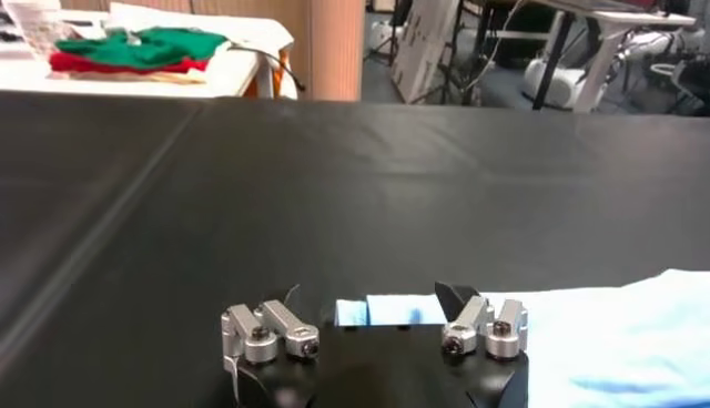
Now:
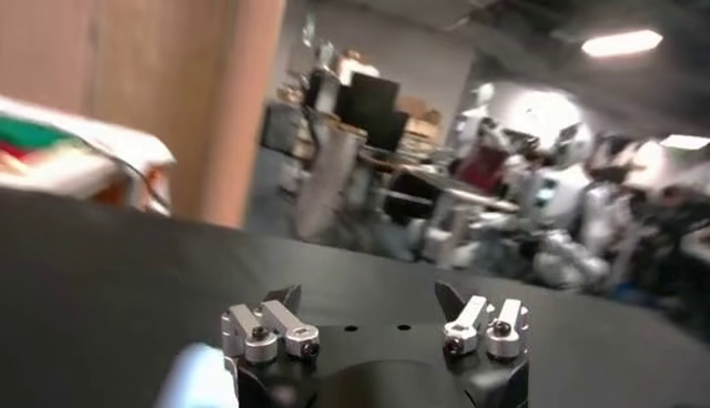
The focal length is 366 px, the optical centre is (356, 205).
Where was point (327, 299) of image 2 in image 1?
[434, 163]
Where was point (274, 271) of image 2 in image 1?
[363, 132]
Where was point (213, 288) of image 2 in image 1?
[306, 156]
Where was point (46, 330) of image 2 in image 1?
[154, 209]
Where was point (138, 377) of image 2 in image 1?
[269, 256]
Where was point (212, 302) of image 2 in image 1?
[311, 171]
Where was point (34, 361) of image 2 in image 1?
[159, 242]
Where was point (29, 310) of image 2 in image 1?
[127, 188]
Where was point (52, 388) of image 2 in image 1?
[189, 269]
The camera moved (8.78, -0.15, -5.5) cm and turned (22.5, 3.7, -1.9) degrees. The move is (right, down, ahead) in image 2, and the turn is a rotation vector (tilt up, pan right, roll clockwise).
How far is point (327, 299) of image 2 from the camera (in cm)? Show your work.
Same point in image 1: (434, 163)
Lens distortion: small
Without the rotation = (434, 163) rotated by (-22.5, -3.7, 1.9) degrees = (410, 312)
Shift in x = 410 − 327 = 83 px
Pixels from centre = 410 − 356 = 54 px
Depth = (focal length × move right − pixels from centre × move ahead) / shift = (366 × 8.78 − 54 × (-5.5)) / 83 = (3213.48 − (-297)) / 83 = 3510.48 / 83 = 42.3 cm
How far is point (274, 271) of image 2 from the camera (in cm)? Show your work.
Same point in image 1: (363, 132)
Lens distortion: small
Without the rotation = (363, 132) rotated by (-22.5, -3.7, 1.9) degrees = (339, 278)
Shift in x = 339 − 274 = 65 px
Pixels from centre = 339 − 356 = -17 px
Depth = (focal length × move right − pixels from centre × move ahead) / shift = (366 × 8.78 − (-17) × (-5.5)) / 65 = (3213.48 − 93.5) / 65 = 3119.98 / 65 = 48.0 cm
